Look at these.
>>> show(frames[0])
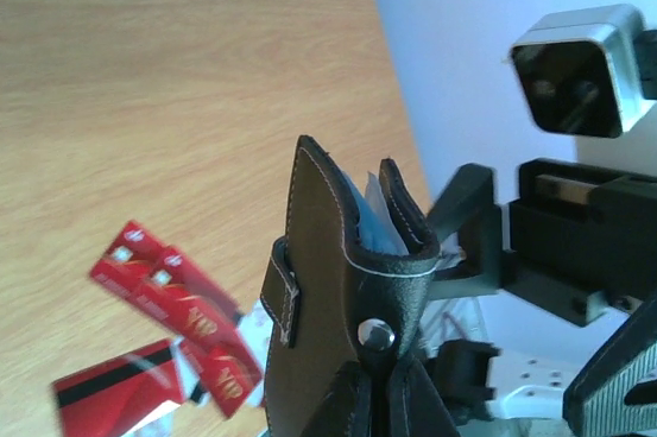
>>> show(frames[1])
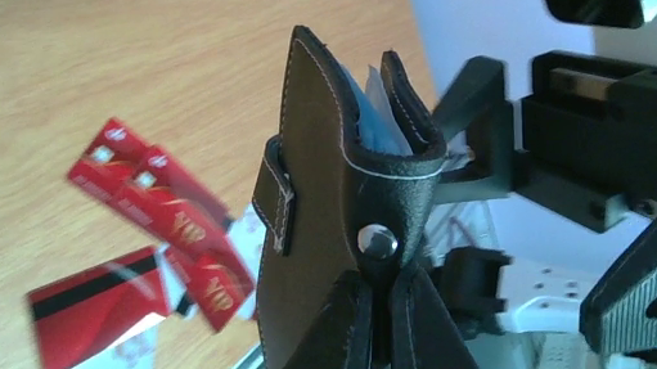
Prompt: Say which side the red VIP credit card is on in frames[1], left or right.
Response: left

